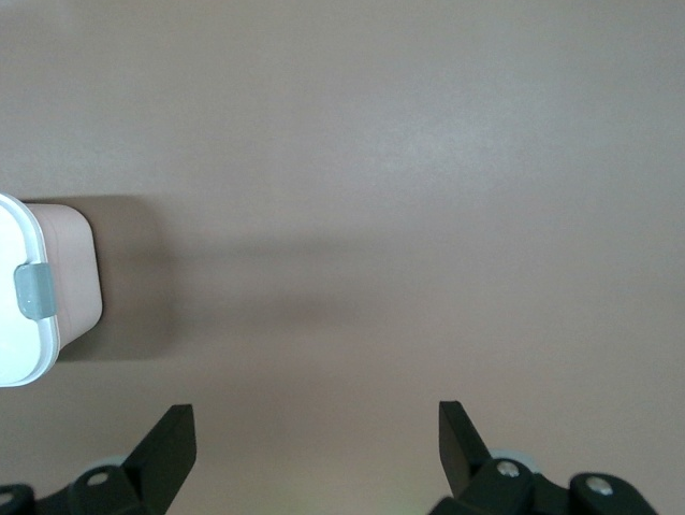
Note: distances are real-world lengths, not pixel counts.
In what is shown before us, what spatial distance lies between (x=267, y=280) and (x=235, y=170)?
0.543 feet

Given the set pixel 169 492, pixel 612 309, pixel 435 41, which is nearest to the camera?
pixel 169 492

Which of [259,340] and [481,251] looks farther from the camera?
[259,340]

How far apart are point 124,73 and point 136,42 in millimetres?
46

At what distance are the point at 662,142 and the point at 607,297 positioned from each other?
0.22 metres

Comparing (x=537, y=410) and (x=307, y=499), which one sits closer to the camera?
(x=537, y=410)

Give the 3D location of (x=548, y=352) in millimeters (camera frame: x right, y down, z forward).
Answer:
(304, 140, 609)

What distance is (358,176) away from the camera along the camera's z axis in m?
0.59

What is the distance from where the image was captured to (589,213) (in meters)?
0.57

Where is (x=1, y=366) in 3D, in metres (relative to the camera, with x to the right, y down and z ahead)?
(-0.411, 0.131, 0.499)

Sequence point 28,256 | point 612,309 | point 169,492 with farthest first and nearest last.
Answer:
point 612,309 > point 28,256 > point 169,492

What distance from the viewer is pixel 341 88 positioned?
1.860ft

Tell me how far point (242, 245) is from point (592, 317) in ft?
1.71

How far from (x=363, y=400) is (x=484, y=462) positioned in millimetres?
554

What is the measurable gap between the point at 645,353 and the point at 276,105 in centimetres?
64.0

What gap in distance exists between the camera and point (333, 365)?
25.02 inches

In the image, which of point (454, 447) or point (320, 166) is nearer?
point (454, 447)

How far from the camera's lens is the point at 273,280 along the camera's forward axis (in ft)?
2.03

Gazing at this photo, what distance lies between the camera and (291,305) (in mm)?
624

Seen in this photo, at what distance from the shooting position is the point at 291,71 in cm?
56.8

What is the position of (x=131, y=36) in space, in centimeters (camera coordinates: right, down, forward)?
(-29.3, -30.7, 57.4)

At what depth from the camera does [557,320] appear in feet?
1.97

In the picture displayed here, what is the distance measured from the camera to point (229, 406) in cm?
66.0
